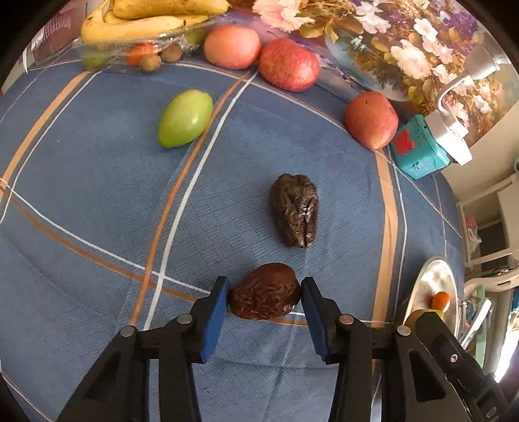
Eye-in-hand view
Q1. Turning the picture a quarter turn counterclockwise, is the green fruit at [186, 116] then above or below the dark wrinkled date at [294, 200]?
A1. below

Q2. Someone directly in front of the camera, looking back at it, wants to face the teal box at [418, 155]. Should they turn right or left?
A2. left

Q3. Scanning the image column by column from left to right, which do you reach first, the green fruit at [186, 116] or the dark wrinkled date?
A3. the green fruit

